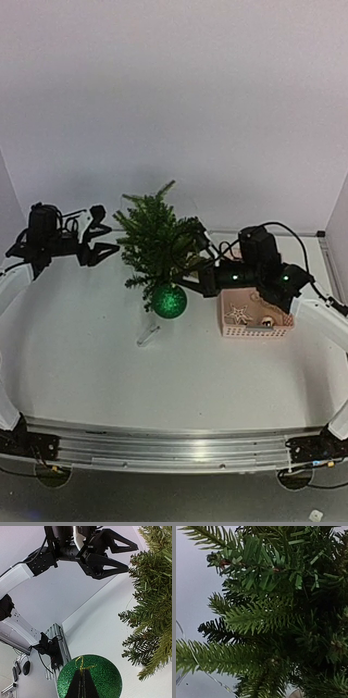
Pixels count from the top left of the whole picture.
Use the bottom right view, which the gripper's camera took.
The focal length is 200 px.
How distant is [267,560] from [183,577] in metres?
0.395

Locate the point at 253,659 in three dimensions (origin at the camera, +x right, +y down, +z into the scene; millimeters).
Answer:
(-6, 32, 129)

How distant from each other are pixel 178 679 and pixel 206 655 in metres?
0.430

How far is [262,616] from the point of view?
0.117 m

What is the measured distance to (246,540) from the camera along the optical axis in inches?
3.78

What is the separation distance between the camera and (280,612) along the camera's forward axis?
0.398 feet

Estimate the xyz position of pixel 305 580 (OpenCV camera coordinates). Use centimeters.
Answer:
(2.7, -2.0, 11.9)

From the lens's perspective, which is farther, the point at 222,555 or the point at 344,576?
the point at 344,576

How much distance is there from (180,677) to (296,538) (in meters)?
0.476

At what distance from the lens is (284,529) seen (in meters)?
0.109

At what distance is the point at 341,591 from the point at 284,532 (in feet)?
0.177

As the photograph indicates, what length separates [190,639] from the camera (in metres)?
0.495

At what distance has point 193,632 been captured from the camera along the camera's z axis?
50.2 cm

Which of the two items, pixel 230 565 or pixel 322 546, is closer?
pixel 230 565

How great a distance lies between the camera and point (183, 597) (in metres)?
0.453

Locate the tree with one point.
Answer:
(309, 624)

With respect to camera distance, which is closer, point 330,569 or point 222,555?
point 222,555

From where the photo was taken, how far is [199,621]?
0.515 m
